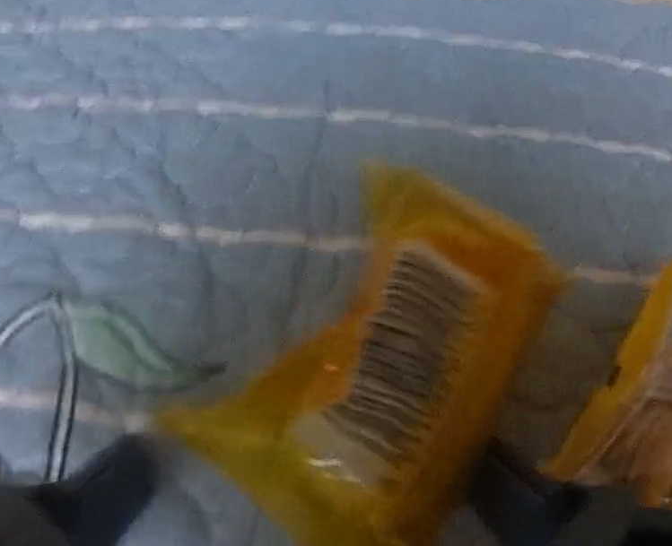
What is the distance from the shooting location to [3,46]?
270 mm

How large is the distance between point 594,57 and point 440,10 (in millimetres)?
71

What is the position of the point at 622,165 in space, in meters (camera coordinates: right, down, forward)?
(0.099, -0.038, 0.217)

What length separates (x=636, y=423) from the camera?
12.4 centimetres

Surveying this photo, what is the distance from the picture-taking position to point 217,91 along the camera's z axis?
0.238 meters

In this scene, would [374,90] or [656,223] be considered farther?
[374,90]

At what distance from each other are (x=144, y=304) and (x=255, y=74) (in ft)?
0.369

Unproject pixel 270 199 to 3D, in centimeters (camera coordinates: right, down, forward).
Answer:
(-1.9, -2.2, 20.0)

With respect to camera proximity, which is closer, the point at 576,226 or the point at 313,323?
the point at 313,323

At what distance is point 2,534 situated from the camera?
0.075 metres

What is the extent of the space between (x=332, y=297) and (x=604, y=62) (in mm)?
173

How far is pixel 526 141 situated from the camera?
0.731 feet

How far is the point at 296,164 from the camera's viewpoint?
0.210 meters

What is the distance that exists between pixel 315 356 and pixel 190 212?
66mm

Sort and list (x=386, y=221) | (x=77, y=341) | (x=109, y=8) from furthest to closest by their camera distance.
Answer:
(x=109, y=8), (x=386, y=221), (x=77, y=341)

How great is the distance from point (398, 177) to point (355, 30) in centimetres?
9.7

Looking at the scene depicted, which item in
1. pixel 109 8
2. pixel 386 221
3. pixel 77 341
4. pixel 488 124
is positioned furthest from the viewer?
pixel 109 8

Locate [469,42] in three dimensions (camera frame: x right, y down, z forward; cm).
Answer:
(5.6, -9.6, 26.6)

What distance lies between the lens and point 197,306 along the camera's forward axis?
172 mm

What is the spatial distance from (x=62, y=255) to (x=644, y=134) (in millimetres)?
205

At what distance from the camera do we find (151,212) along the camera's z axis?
0.196 metres

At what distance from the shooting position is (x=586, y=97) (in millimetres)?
243
